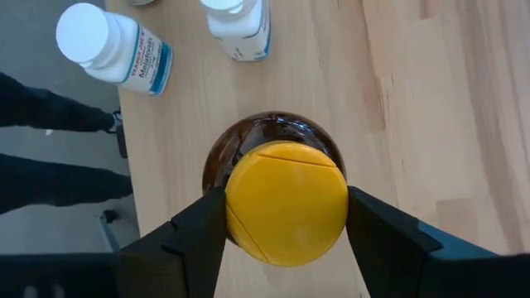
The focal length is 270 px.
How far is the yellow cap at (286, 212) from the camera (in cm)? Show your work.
Real span ≈ 4.6 cm
Opposite edges: (286, 141), (286, 266)
Apparent span = 266 − 141 = 125 px
Depth = focal length × real span / apparent span = 270 × 4.6 / 125 = 9.9 cm
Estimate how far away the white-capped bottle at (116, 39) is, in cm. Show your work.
Real span ≈ 4.9 cm
Opposite edges: (102, 79), (125, 16)
Apparent span = √((125 − 102)² + (79 − 16)²) = 67 px
Depth = focal length × real span / apparent span = 270 × 4.9 / 67 = 19.7 cm
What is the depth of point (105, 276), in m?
0.04
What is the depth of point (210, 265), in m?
0.08
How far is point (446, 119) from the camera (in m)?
0.35
